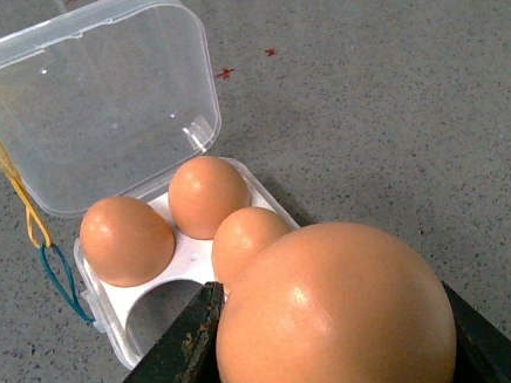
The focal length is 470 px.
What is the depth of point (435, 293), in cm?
7.8
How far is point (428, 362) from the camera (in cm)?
7.2
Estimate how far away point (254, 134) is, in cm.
34.1
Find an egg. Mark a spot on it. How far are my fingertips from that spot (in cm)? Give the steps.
Where the fingertips would meet: at (312, 298), depth ≈ 10.0 cm
Egg: at (334, 346), depth ≈ 6.9 cm
Forward = object depth − fingertip depth = 6.9 − 10.0 = -3.1 cm
Right of the fingertips ≈ 0.1 cm
Down from the fingertips ≈ 0.0 cm
Total distance = √(forward² + right² + down²) = √((-3.1)² + 0.1² + 0.0²) = 3.1 cm
